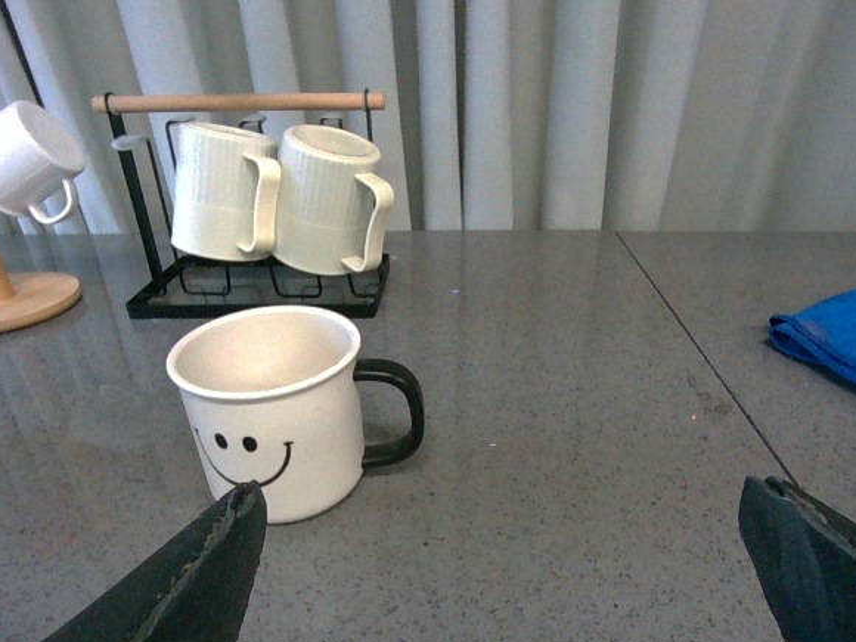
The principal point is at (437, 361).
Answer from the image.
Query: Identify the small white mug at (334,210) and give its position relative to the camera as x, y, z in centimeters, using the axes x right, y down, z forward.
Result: (-8.0, -11.7, 45.6)
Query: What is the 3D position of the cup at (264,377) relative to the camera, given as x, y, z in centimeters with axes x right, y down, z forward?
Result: (-10.3, 0.9, 35.1)
